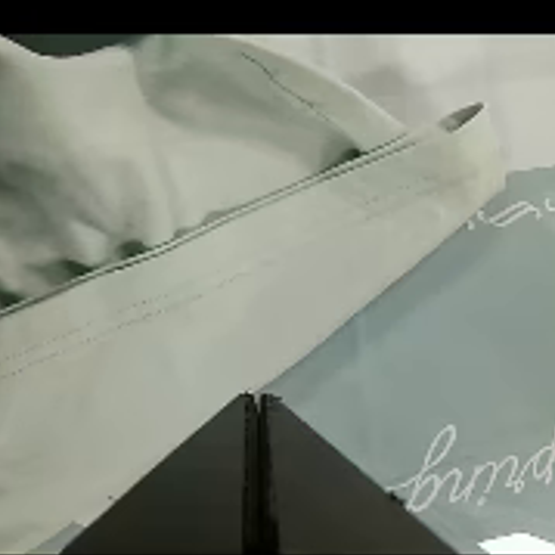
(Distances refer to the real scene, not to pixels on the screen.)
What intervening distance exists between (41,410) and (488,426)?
7.77 inches

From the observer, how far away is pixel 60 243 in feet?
0.93

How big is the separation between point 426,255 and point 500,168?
5.2cm

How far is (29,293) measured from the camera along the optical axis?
0.919 ft

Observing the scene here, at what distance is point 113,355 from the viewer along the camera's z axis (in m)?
0.29

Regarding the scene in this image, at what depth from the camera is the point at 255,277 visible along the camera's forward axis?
30.4cm

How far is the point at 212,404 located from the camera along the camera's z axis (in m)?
0.30

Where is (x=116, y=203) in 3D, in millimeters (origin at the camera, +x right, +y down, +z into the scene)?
(-62, -29, 286)

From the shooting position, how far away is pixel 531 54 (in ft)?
1.09

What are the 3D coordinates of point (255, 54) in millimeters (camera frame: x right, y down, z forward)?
(-9, -88, 297)

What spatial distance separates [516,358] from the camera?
13.52 inches

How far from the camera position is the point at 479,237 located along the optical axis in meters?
0.33

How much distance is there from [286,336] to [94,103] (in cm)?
11.9

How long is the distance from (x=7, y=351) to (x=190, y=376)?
0.07 metres

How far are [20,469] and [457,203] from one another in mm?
213

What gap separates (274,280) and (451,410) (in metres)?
0.10

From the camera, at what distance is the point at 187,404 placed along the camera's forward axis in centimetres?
30.0

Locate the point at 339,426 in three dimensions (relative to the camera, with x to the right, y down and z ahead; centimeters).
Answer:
(2.7, 6.4, 32.0)
